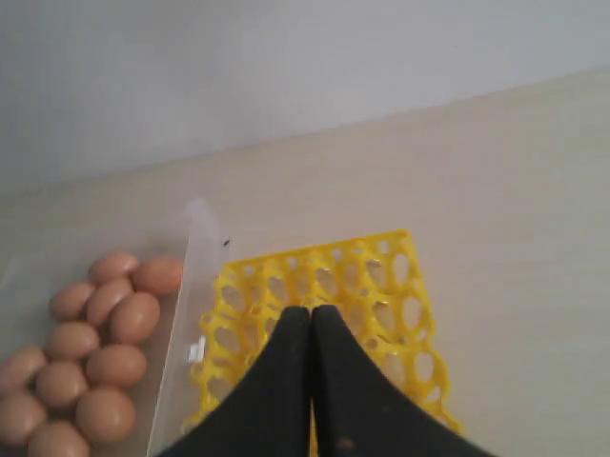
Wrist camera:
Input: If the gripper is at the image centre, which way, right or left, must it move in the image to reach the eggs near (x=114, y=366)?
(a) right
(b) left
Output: b
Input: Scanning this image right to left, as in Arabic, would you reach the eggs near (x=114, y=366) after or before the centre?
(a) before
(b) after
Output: b
